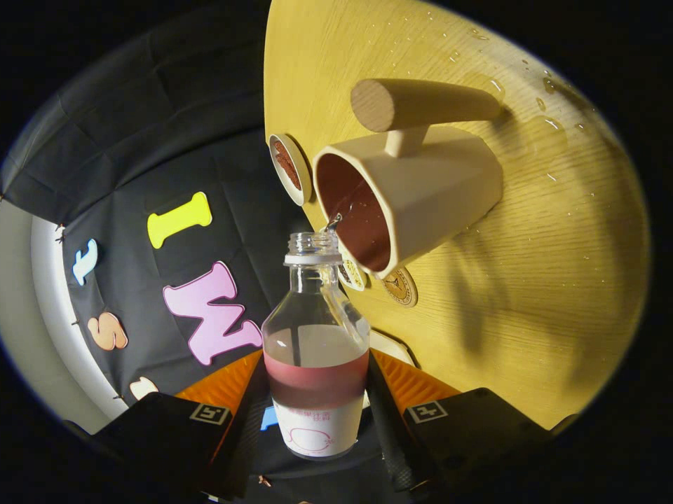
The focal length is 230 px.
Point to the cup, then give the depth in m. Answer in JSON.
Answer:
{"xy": [406, 196], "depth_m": 0.088}

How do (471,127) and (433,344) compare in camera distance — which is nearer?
(471,127)

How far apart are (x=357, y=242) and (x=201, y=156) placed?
1030 millimetres

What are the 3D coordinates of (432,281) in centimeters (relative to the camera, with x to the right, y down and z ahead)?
(12.2, 4.2, 27.3)

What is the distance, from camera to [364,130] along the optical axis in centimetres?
25.8

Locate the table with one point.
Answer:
[539, 294]

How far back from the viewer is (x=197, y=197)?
2.554 feet

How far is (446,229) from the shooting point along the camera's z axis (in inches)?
4.34

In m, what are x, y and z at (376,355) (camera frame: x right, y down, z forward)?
(0.026, 0.074, 0.130)

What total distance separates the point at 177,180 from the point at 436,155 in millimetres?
1053

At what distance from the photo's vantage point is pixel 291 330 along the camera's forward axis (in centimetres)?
10.6

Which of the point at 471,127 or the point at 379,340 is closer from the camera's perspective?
the point at 471,127

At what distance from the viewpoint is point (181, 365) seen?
63.2 centimetres

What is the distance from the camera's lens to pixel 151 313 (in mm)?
657

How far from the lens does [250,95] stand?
0.690 metres

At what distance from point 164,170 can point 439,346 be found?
4.052 feet

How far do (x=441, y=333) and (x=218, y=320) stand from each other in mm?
707

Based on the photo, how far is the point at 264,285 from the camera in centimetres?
74.2

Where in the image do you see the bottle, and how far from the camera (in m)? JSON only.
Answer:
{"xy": [315, 363], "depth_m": 0.099}

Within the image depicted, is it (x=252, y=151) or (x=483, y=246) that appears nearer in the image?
(x=483, y=246)
